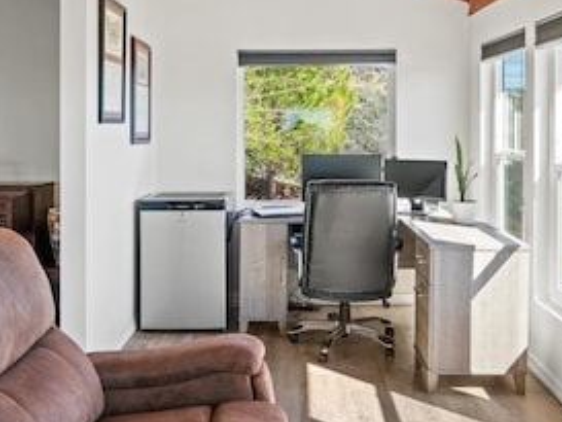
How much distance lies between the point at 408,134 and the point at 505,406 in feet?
8.03

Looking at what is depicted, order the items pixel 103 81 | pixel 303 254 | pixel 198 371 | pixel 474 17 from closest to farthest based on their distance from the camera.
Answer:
1. pixel 198 371
2. pixel 103 81
3. pixel 303 254
4. pixel 474 17

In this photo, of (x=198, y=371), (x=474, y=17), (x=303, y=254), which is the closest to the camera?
(x=198, y=371)

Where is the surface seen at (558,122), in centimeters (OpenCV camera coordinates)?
(152, -48, 382)

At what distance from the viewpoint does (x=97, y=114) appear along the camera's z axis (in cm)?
359

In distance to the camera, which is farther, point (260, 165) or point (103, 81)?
point (260, 165)

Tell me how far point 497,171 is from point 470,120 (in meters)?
0.60

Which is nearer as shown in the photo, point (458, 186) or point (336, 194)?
point (336, 194)

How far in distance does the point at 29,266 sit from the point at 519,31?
123 inches

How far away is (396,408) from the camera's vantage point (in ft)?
11.5

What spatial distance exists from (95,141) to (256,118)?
2060 mm

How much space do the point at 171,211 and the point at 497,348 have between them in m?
2.19

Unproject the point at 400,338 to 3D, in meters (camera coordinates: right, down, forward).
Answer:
(0.77, 0.81, 4.65)

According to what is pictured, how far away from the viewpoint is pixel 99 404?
2.21 m

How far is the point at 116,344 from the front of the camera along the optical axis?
425 cm

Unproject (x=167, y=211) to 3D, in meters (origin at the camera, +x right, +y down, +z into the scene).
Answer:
(-0.73, -0.01, 4.68)

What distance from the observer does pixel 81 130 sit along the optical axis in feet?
11.2

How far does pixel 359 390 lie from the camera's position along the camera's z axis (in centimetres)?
376

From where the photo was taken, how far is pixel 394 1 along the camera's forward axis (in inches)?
208

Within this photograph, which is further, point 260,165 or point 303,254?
point 260,165

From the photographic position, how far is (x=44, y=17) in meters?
4.89

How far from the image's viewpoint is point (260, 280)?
4.84 metres

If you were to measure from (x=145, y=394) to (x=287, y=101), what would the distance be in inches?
137
